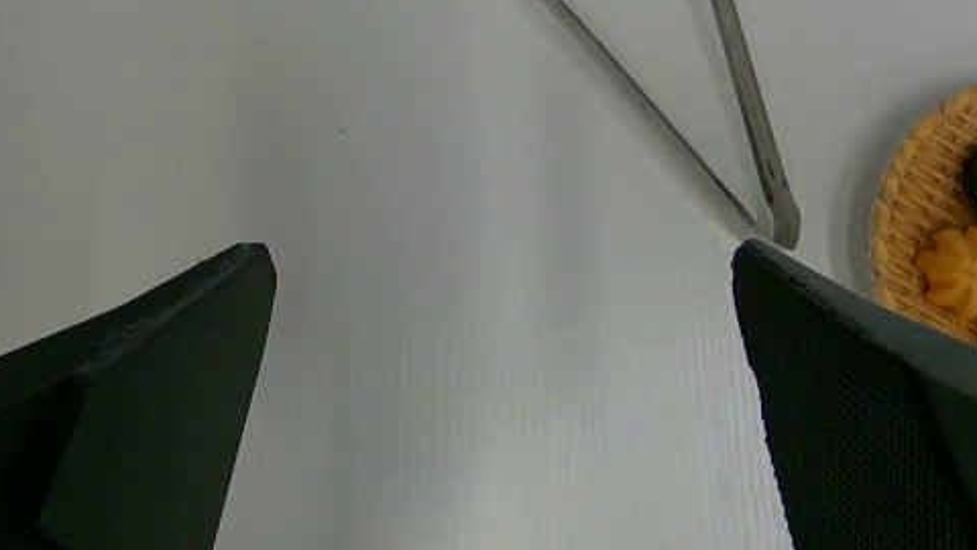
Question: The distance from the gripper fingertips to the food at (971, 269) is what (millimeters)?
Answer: 293

